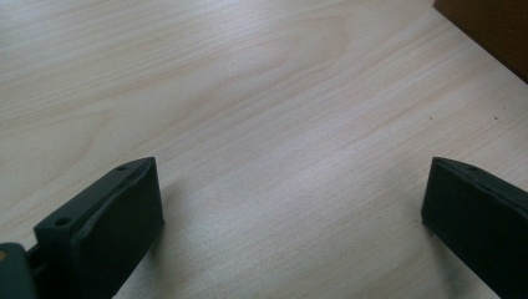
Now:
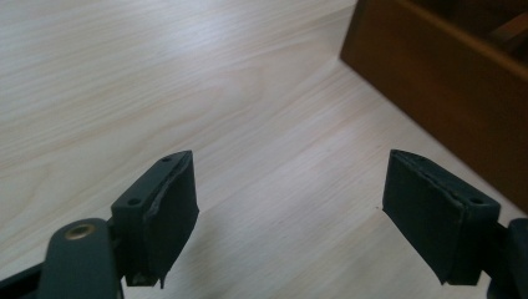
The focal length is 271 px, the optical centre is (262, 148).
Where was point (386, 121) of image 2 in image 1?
[506, 87]
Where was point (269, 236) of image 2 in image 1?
[363, 214]
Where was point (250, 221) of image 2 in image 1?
[339, 194]
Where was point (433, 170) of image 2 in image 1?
on the gripper
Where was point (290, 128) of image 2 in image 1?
[383, 89]
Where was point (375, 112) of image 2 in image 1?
[490, 76]
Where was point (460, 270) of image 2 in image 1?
on the gripper
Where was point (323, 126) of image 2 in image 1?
[423, 89]
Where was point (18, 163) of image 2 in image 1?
[73, 107]
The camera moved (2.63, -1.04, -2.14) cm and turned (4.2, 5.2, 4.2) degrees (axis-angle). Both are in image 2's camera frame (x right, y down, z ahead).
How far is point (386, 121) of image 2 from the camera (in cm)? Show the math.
Same point in image 1: (506, 87)
Lens distortion: small
With the camera's turn undone = (506, 87) rotated by (-4.2, -5.2, -4.2) degrees = (458, 96)
Disparity in x = 458 - 386 = 72 px
Pixels from centre = 458 - 262 = 196 px
Depth = (focal length · move right - pixels from centre · move ahead) / disparity = (271 · 2.63 - 196 · (-2.14)) / 72 = (712.73 - (-419.44)) / 72 = 1132.17 / 72 = 15.7 cm
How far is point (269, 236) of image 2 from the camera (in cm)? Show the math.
Same point in image 1: (363, 214)
Lens distortion: small
With the camera's turn undone = (363, 214) rotated by (-4.2, -5.2, -4.2) degrees = (343, 226)
Disparity in x = 343 - 269 = 74 px
Pixels from centre = 343 - 262 = 81 px
Depth = (focal length · move right - pixels from centre · move ahead) / disparity = (271 · 2.63 - 81 · (-2.14)) / 74 = (712.73 - (-173.34)) / 74 = 886.07 / 74 = 12.0 cm
